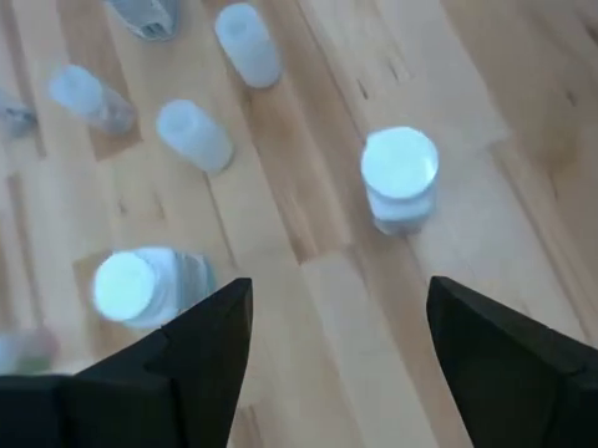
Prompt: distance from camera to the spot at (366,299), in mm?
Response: 278

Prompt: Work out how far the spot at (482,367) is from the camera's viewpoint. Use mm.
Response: 78

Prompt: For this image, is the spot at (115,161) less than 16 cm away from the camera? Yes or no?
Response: no

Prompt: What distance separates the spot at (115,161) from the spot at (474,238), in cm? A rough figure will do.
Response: 29

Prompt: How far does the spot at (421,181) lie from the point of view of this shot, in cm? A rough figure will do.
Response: 20

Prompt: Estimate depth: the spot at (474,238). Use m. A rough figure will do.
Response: 0.27

